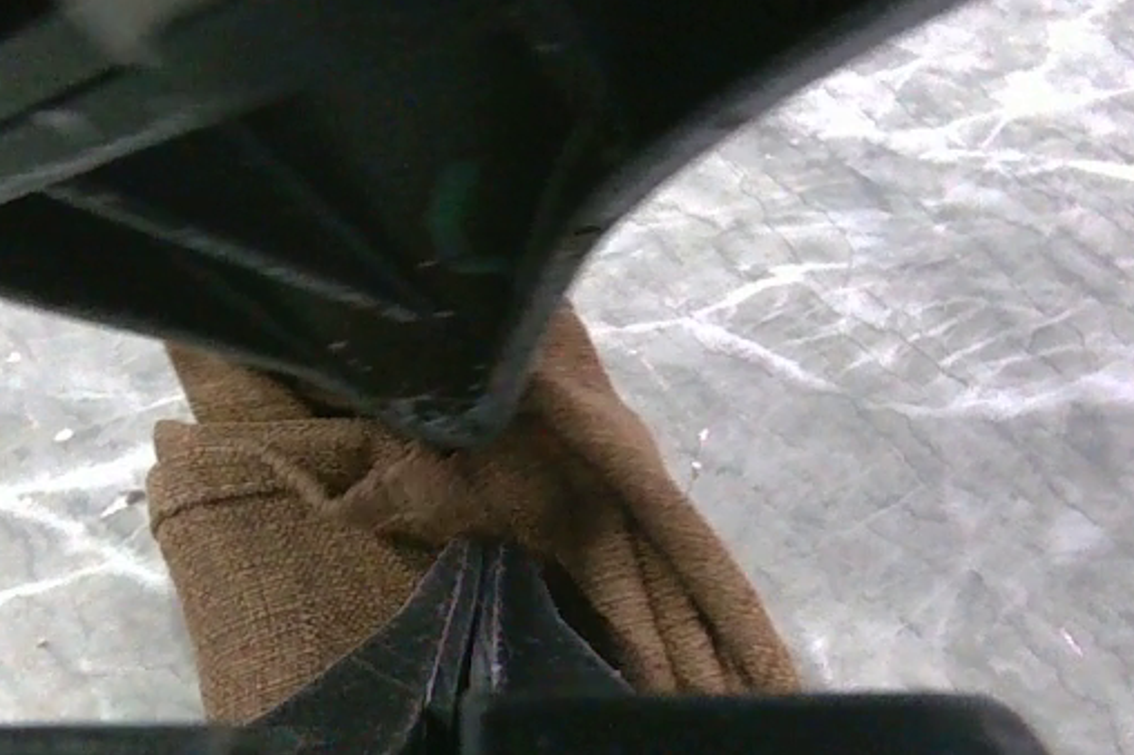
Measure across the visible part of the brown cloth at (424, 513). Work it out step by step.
True size ≈ 8.8 cm
Edges: (152, 528), (689, 499)
Size in the image = √((689 - 152)² + (528 - 499)²) = 538 px
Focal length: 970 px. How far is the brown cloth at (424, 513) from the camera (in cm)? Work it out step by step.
Distance from the camera = focal length × true size / size in the image = 970 × 8.8 / 538 = 15.9 cm
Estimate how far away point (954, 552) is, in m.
0.164
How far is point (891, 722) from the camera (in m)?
0.033
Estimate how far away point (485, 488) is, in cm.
15.0
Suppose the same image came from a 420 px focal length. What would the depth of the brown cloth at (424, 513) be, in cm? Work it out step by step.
Distance from the camera = focal length × true size / size in the image = 420 × 8.8 / 538 = 6.9 cm
